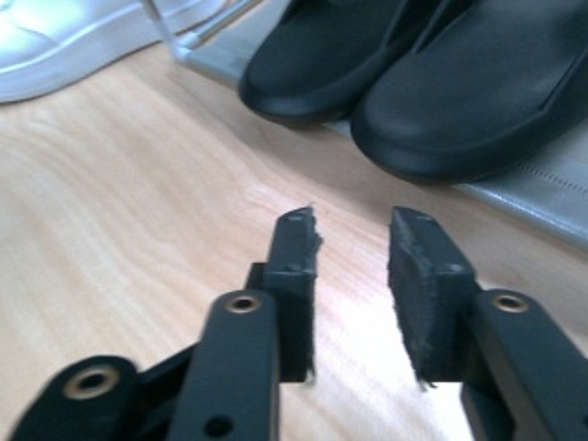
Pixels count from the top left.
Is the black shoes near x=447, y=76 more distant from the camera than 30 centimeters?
nope

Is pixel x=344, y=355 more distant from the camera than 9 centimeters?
yep

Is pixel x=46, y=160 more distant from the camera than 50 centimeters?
nope

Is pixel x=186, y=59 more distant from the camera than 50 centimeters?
nope

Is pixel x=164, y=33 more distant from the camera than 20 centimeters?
yep

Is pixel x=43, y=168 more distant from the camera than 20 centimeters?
yep

